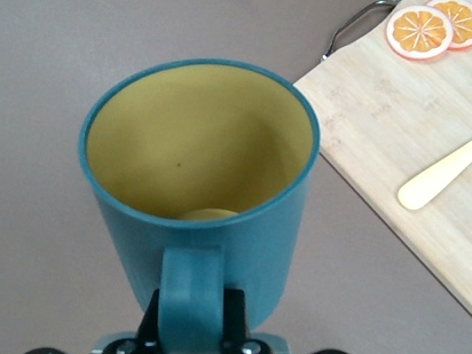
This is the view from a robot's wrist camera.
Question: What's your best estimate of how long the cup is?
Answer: Approximately 10.8 centimetres

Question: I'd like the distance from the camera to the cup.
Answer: Approximately 19.9 centimetres

